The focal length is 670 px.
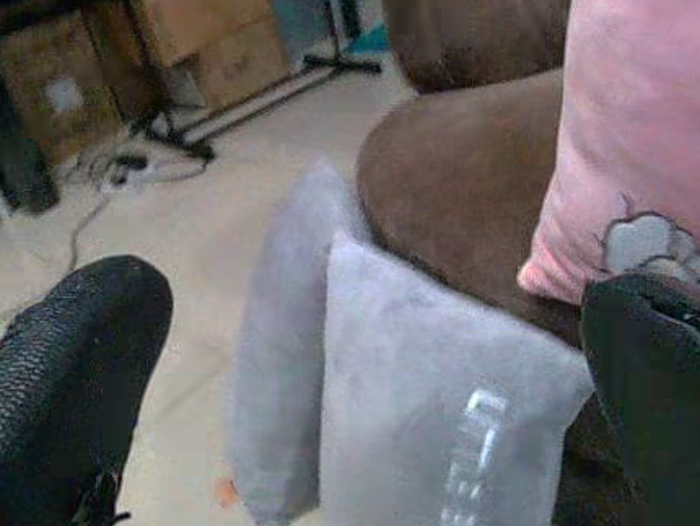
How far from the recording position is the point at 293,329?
68.5 centimetres

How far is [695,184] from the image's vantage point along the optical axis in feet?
1.125

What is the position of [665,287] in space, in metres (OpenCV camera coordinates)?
(0.042, 0.003, 0.092)

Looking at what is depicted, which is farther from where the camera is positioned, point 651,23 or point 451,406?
point 451,406

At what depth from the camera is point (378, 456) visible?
1.695 ft

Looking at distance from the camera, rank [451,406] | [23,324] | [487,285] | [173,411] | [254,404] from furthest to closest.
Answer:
1. [173,411]
2. [254,404]
3. [487,285]
4. [451,406]
5. [23,324]

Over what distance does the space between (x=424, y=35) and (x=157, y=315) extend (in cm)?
75.9

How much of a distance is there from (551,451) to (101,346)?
0.413m

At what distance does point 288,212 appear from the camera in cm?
72.9

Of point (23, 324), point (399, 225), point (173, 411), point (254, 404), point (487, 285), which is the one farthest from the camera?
point (173, 411)

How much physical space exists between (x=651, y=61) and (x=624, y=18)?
0.084ft

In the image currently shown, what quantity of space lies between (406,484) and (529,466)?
98mm

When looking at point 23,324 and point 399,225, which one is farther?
point 399,225

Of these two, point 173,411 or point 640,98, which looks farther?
point 173,411

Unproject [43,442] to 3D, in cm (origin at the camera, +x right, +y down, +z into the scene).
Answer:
(-3.0, 1.7, 6.3)

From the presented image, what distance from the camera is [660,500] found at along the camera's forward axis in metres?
0.085

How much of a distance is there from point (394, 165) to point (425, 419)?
0.296 meters

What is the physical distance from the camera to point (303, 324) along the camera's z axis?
0.673m

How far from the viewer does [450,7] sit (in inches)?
30.47

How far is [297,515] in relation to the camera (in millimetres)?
818

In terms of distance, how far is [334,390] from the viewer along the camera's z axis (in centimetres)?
56.7

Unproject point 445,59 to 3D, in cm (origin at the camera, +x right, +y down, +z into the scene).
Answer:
(11.5, -24.8, 80.5)
